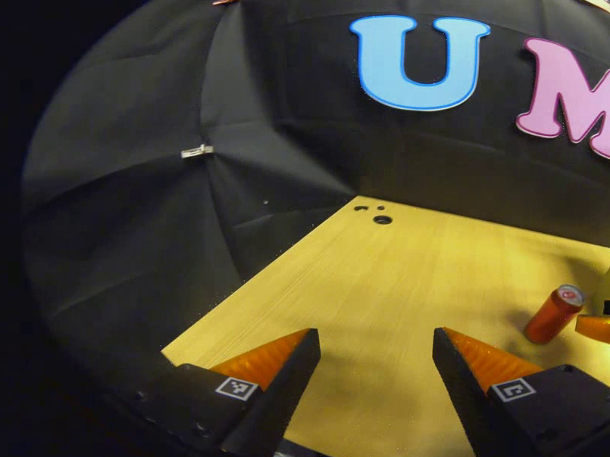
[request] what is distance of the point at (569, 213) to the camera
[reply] The camera is 35.1 centimeters from the point at (569, 213).
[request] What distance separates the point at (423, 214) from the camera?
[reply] I'd estimate 64.9 centimeters.
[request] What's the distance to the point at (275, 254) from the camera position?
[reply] That's 84.3 centimeters.
